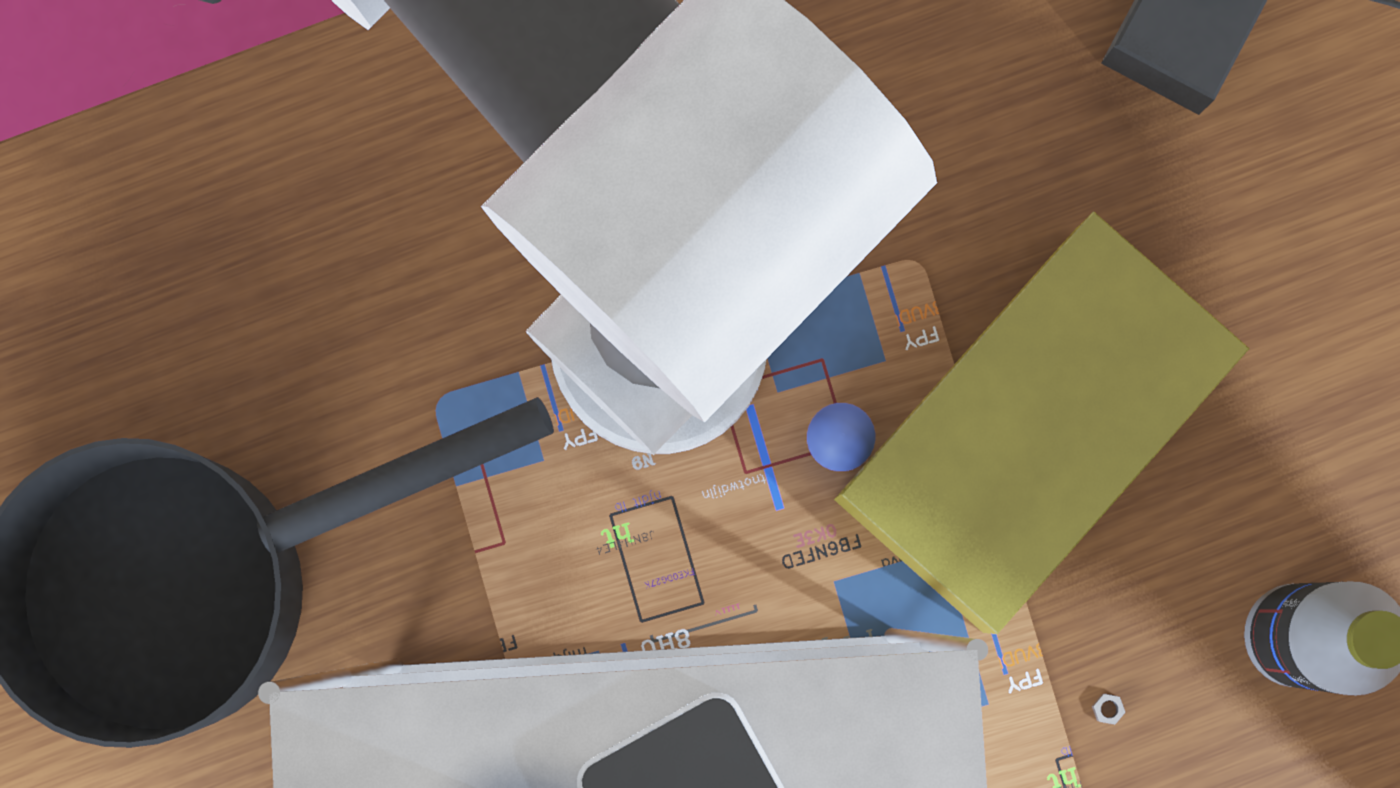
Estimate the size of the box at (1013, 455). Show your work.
True size ≈ 21.9 cm
Endpoints: (913, 569), (1170, 280)
Size in the image = √((1170 − 913)² + (569 − 280)²) = 387 px
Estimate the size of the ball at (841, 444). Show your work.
True size ≈ 3.9 cm
Endpoints: (841, 403), (841, 470)
Size in the image = 470 − 403 = 67 px
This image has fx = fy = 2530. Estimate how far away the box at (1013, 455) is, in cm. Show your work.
Distance from the camera = focal length × true size / size in the image = 2530 × 21.9 / 387 = 143.2 cm
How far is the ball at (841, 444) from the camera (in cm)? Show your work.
Distance from the camera = focal length × true size / size in the image = 2530 × 3.9 / 67 = 147.3 cm
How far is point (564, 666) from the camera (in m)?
1.25
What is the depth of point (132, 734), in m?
1.43
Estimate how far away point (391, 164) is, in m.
1.50
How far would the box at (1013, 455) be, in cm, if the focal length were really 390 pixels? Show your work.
Distance from the camera = focal length × true size / size in the image = 390 × 21.9 / 387 = 22.1 cm
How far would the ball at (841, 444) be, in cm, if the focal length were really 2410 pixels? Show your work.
Distance from the camera = focal length × true size / size in the image = 2410 × 3.9 / 67 = 140.3 cm
